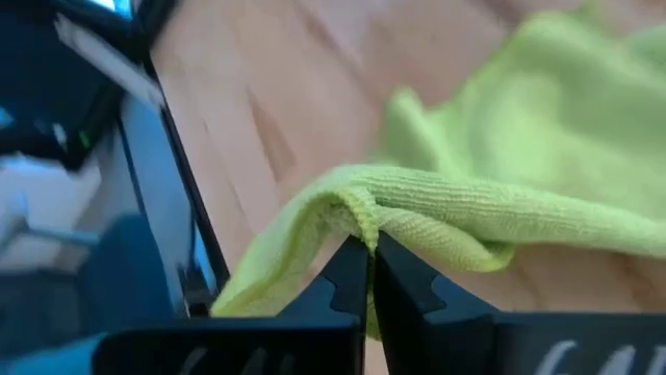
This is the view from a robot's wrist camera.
* **point (80,88) camera range:** 53.6 centimetres
* **point (554,229) depth value:** 15.5 centimetres
* **point (537,178) distance from viewpoint:** 18.8 centimetres
